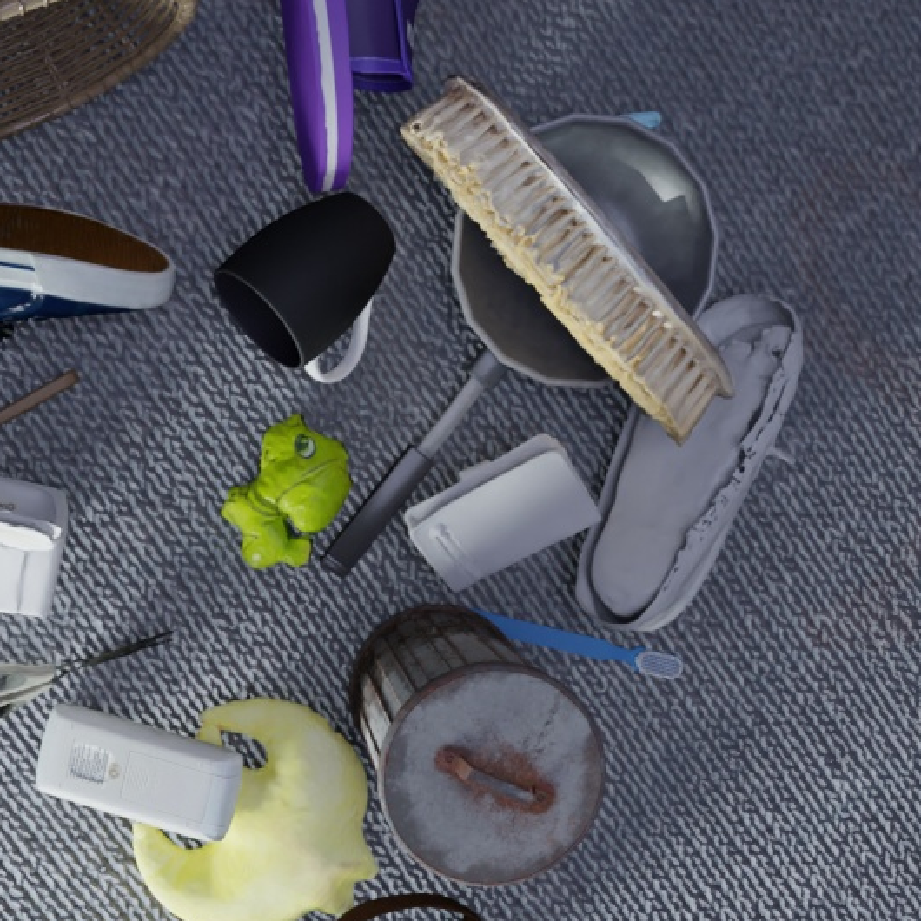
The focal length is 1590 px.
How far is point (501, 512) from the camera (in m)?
1.037
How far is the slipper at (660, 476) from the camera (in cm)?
106.8
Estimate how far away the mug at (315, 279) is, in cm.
102.7
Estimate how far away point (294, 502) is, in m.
1.032
